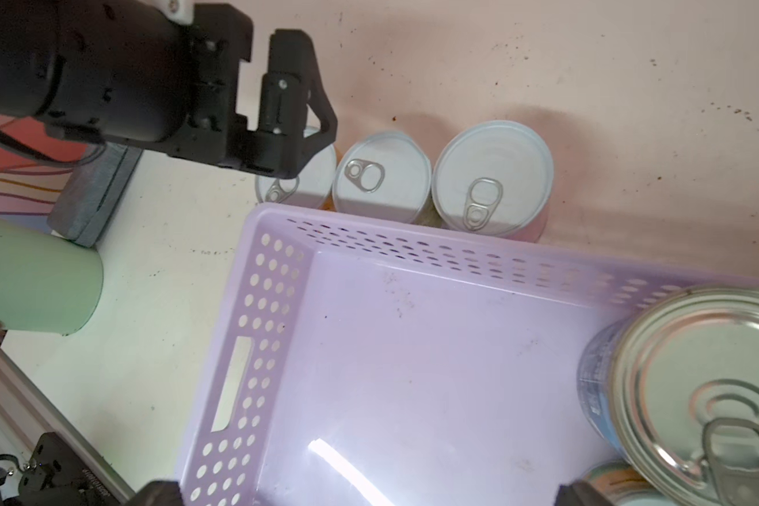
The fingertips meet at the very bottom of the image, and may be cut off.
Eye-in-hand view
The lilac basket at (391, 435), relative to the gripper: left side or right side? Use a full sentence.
To grasp the lilac basket at (391, 435), the jaws have to slide right.

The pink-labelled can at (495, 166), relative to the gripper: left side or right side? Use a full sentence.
To grasp the pink-labelled can at (495, 166), the jaws have to slide right.

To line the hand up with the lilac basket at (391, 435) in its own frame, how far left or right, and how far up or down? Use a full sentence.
The in-plane displacement from the gripper axis to the lilac basket at (391, 435) amounts to 10 mm right and 146 mm down.

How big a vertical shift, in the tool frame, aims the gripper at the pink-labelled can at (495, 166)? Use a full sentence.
The up/down move of the end effector in its own frame that lines it up with the pink-labelled can at (495, 166) is 39 mm up.

